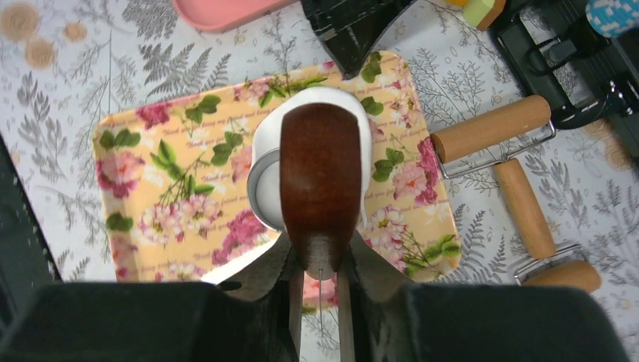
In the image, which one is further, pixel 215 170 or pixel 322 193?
pixel 215 170

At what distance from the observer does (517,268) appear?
0.302m

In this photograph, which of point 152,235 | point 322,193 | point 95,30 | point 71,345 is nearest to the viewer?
point 71,345

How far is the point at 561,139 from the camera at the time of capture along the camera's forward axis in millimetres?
316

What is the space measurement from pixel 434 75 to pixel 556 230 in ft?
0.617

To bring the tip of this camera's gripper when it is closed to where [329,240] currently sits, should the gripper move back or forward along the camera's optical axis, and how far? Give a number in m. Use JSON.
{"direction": "back", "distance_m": 0.071}

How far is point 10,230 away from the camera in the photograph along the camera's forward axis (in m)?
0.293

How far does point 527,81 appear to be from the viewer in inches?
12.03

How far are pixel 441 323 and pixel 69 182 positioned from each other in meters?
0.365

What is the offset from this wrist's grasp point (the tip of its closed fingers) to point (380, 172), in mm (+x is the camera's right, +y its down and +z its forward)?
(55, -30, 155)

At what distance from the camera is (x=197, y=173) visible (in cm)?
29.9

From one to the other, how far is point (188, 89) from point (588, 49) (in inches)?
14.51

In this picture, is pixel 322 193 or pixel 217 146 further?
pixel 217 146

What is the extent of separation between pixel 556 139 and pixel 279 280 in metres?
0.344

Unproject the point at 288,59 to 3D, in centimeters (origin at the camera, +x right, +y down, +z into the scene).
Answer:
(-3.4, -12.3, 31.8)

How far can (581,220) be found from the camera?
1.011 ft

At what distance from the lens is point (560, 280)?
280mm

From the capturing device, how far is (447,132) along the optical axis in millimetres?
288

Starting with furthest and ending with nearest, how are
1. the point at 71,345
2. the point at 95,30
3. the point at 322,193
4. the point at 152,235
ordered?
the point at 95,30, the point at 152,235, the point at 322,193, the point at 71,345

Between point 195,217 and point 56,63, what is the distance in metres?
0.205

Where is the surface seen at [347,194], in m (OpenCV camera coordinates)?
(0.005, 0.002, 0.066)

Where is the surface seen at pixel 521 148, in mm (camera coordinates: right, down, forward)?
(183, -33, 299)

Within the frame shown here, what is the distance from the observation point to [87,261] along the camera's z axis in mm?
292

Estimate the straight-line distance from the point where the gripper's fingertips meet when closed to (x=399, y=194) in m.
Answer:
0.169

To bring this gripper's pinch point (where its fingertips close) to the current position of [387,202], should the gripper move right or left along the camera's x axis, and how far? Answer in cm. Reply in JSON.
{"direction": "right", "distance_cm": 6.1}

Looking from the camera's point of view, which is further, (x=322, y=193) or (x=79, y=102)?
(x=79, y=102)

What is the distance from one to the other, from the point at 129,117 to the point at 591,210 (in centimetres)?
44.2
